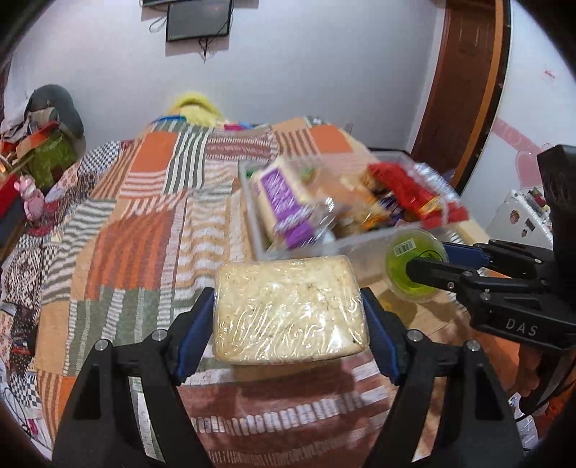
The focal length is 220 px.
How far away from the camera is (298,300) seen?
0.10m

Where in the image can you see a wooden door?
[464,83]

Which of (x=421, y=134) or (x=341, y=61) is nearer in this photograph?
(x=341, y=61)

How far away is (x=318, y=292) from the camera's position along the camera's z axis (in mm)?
106

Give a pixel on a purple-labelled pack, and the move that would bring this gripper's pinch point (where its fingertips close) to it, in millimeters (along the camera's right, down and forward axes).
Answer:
(284,205), offset (-3, -56, 44)

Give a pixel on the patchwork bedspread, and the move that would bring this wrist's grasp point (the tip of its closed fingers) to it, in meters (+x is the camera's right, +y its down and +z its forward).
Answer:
[144, 223], offset (-0.233, -0.050, 0.175)

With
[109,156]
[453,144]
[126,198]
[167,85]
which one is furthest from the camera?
[453,144]

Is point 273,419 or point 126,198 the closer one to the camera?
point 273,419

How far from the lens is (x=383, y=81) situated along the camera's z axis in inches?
56.94

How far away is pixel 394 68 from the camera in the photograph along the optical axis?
1.36 m

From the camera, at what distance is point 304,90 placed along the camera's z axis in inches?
54.27

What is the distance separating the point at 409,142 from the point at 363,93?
2.838 feet

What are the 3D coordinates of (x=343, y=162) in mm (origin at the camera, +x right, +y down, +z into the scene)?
(77, -99, 292)

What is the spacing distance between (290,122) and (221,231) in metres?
0.57

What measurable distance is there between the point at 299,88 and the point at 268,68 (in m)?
0.28

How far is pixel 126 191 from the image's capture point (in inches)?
16.50

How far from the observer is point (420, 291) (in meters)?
0.13

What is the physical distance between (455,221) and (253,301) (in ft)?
0.74

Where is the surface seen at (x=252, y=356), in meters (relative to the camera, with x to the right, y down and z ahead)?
(-0.016, 0.055, 0.087)

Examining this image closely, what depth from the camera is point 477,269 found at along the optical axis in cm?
12.5
